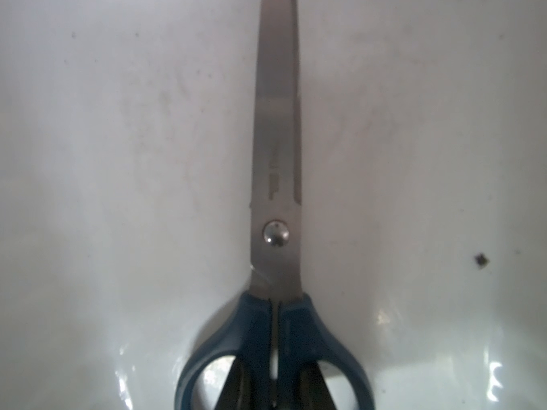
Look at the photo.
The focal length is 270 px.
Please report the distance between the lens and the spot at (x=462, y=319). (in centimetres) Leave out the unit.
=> 8.3
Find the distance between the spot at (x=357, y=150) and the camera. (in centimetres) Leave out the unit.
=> 7.7
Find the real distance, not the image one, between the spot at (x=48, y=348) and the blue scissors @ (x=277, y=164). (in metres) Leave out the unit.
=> 0.094
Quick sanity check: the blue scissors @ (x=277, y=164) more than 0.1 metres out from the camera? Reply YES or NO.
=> NO
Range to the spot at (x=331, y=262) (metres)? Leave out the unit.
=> 0.081
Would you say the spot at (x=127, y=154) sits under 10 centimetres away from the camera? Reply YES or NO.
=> YES
